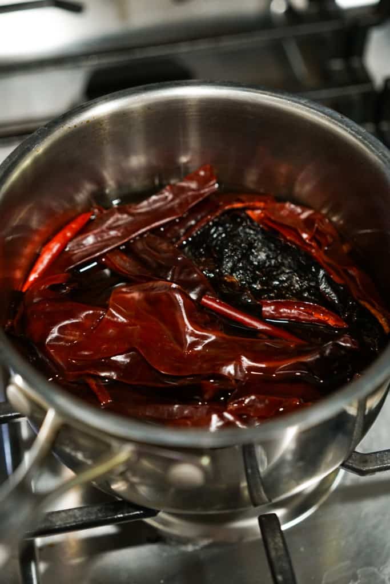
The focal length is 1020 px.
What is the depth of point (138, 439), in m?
0.395
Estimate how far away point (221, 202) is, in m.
0.552
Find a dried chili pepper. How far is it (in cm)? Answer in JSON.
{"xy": [139, 217], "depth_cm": 54.2}
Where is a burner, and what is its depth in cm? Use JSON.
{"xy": [244, 519], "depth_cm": 48.5}
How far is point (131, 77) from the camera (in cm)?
66.6
